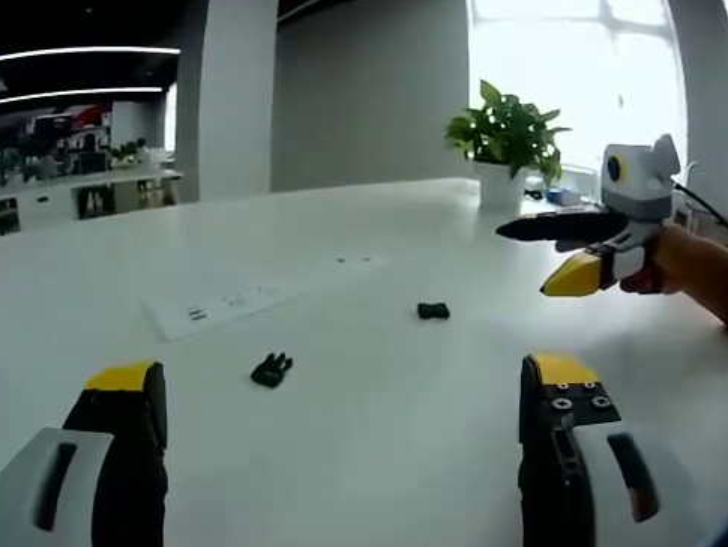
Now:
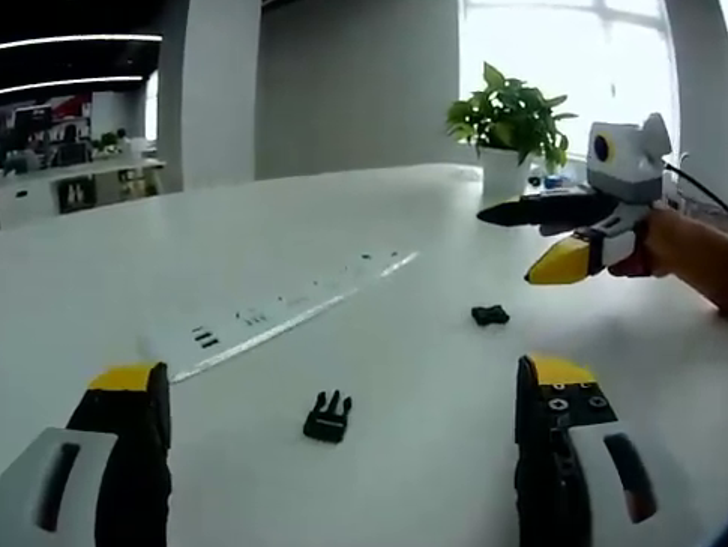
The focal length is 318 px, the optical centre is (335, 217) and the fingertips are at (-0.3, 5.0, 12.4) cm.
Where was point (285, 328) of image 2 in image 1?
[259, 309]
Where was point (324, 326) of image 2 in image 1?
[298, 312]
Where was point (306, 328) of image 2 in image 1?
[276, 310]
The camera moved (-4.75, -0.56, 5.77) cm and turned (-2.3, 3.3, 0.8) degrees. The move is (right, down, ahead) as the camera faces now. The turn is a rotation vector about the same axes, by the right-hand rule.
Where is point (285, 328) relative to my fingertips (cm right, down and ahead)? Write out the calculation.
Match in image 1: (259, 309)
Lens distortion: too large to triangulate
Depth by eye ≈ 21.4 cm
Right of the camera ≈ -3.5 cm
Down from the camera ≈ 7.9 cm
From the fingertips = (right, down, depth) − fingertips = (-3.5, 7.9, 21.4) − (-0.3, 5.0, 12.4) = (-3.2, 2.9, 9.0) cm
Between the fingers? no
